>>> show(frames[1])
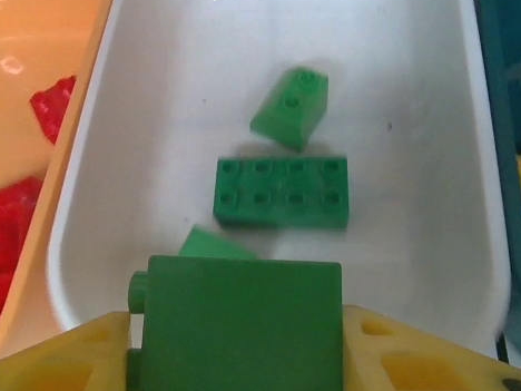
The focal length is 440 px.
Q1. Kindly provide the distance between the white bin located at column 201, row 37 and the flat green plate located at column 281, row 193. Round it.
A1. 0.13 m

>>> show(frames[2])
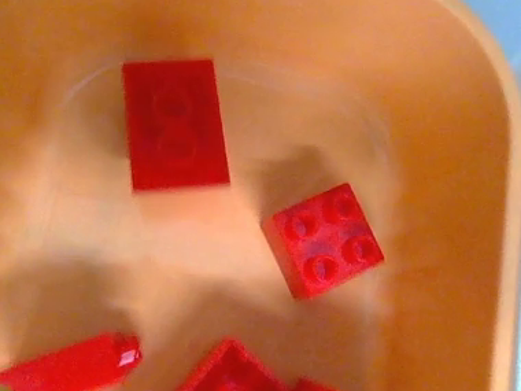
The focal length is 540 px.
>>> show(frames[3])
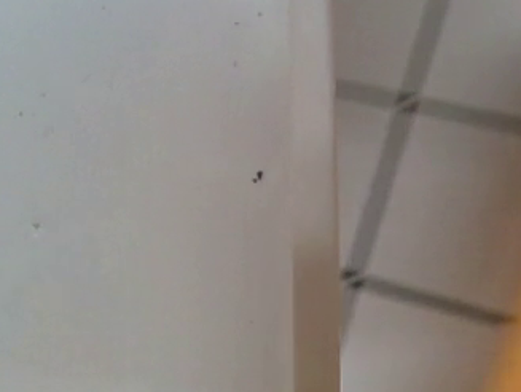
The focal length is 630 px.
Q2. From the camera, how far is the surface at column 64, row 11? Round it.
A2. 0.17 m

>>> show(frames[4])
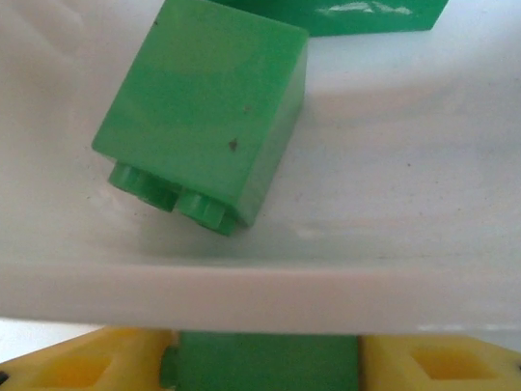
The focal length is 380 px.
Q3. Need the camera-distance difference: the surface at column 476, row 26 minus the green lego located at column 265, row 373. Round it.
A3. 0.04 m

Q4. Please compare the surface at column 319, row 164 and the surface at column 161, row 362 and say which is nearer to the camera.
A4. the surface at column 161, row 362

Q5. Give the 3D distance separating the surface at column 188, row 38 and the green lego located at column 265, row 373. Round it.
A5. 0.07 m

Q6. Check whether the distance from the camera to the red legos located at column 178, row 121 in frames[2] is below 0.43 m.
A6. yes

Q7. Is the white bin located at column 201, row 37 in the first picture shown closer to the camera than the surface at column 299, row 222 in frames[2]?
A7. no

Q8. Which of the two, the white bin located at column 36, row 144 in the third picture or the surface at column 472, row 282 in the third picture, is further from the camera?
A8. the surface at column 472, row 282 in the third picture

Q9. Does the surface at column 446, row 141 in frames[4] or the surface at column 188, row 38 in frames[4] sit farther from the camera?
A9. the surface at column 446, row 141 in frames[4]

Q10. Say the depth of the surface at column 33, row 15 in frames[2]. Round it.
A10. 0.16 m

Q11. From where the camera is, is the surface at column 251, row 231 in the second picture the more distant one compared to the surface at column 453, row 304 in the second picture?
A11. yes

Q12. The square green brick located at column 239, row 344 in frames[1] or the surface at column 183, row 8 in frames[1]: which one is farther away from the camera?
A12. the surface at column 183, row 8 in frames[1]

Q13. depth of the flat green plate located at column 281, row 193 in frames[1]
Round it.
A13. 0.21 m

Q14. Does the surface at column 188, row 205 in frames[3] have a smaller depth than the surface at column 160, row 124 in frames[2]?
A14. yes

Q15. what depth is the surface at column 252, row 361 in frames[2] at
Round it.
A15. 0.17 m

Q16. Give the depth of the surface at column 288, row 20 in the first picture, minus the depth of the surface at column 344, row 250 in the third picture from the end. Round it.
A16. 0.08 m

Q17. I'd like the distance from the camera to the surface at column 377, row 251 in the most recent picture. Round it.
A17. 0.10 m

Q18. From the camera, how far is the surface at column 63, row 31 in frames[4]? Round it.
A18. 0.11 m

